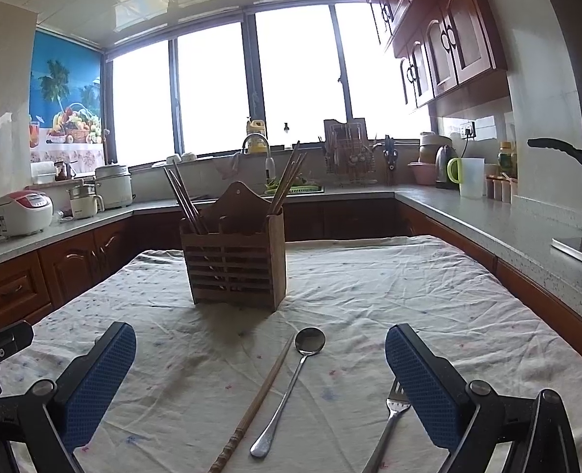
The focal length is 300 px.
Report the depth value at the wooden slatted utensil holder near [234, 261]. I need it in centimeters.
around 42.8 centimeters
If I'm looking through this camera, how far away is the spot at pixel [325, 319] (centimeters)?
around 39.3 centimeters
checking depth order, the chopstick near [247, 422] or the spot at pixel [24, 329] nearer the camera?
the spot at pixel [24, 329]
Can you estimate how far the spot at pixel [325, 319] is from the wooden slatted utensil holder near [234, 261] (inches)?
around 6.0 inches
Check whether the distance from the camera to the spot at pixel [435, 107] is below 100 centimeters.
no
